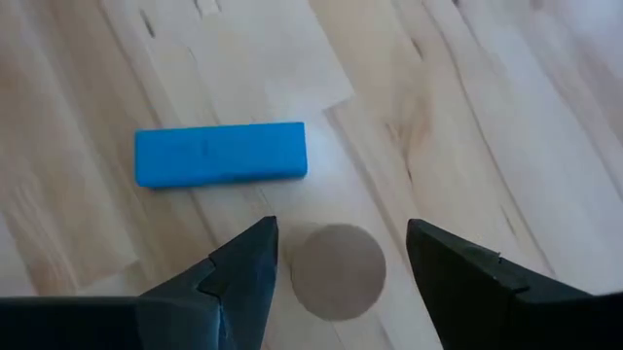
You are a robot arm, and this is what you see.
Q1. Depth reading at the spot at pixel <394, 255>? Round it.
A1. 6 inches

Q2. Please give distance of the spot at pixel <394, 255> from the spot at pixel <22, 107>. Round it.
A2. 8 inches

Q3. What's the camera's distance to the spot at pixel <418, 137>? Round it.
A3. 7 inches

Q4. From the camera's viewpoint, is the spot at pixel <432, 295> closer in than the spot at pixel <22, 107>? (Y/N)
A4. Y

